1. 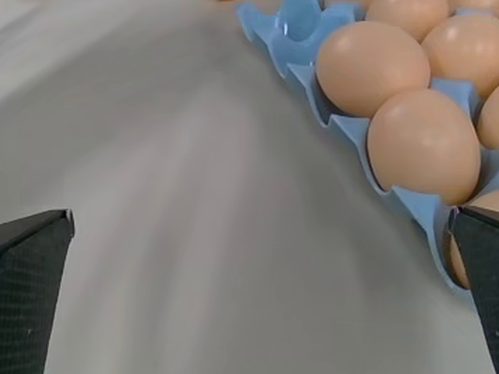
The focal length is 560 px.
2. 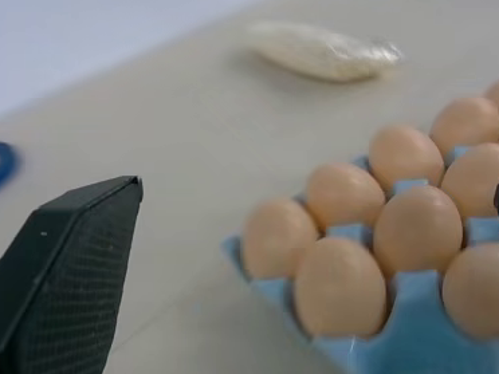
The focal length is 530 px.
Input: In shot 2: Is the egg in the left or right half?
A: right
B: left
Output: A: right
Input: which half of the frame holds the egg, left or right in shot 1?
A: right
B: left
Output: A: right
